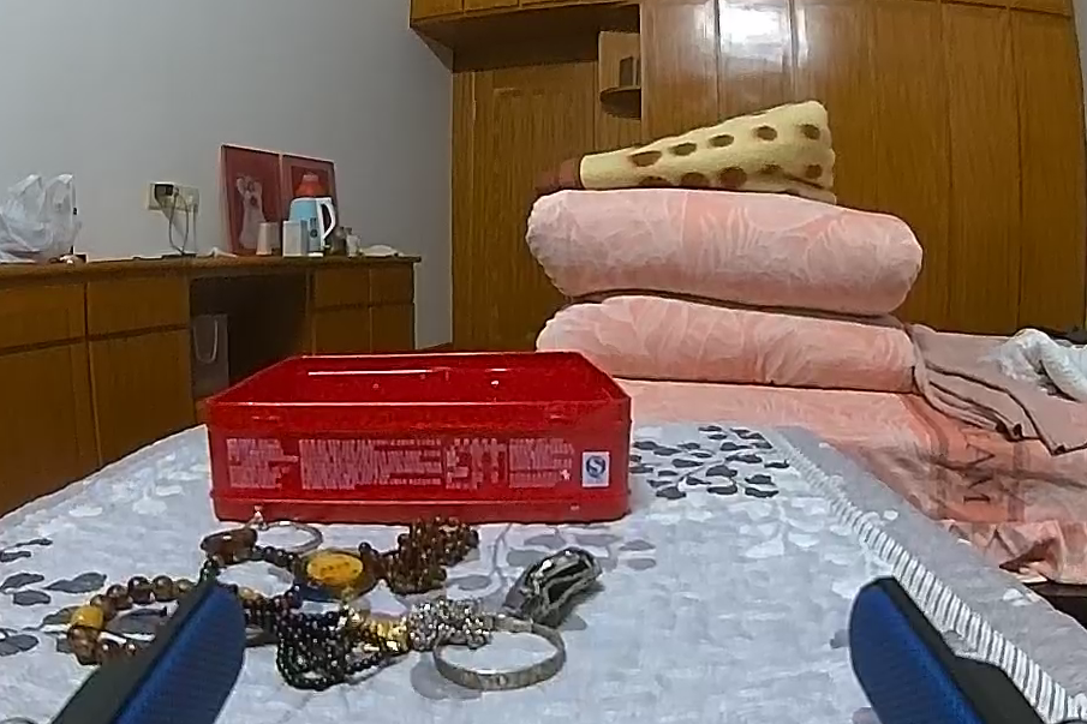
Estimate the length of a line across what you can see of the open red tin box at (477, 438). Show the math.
Physical span ≈ 24.1 cm
Edges: (208, 444), (631, 436)
Apparent span = √((631 − 208)² + (444 − 436)²) = 423 px
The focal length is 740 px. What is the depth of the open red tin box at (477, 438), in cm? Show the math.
Distance = focal length × physical span ÷ apparent span = 740 × 24.1 ÷ 423 = 42.2 cm
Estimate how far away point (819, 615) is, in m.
0.290
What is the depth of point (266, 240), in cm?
243.2
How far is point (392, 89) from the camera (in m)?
3.686
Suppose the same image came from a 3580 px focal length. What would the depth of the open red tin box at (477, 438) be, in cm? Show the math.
Distance = focal length × physical span ÷ apparent span = 3580 × 24.1 ÷ 423 = 204.0 cm
